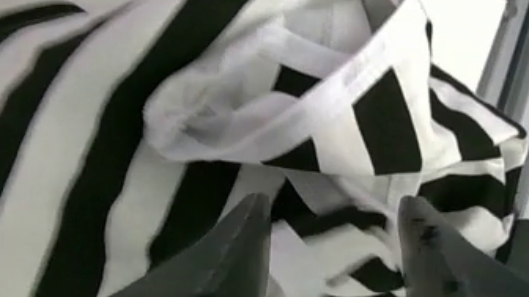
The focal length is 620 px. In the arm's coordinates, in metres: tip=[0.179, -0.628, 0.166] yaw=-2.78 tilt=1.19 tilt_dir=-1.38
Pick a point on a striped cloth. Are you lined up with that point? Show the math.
Striped cloth: pixel (41, 151)
Going straight down, the gripper lands at: (211, 259)
Offset right in the picture ~ -0.071 m
Offset up in the picture ~ 0.026 m
Picture right, in the arm's axes = (cos(yaw), sin(yaw)) = (cos(-2.78), sin(-2.78)) = (-0.935, -0.354)
Picture up, in the arm's axes = (-sin(yaw), cos(yaw)) = (0.354, -0.935)
Move = offset right * picture right + offset up * picture up = -0.071 * (-0.935, -0.354) + 0.026 * (0.354, -0.935) = (0.076, 0.001) m
Goal = tip + move = (0.179, -0.628) + (0.076, 0.001) = (0.255, -0.627) m
Length of the move = sqrt(0.076**2 + 0.001**2) = 0.076 m
Lined up (within 0.02 m)? 0.076 >= 0.02, so no
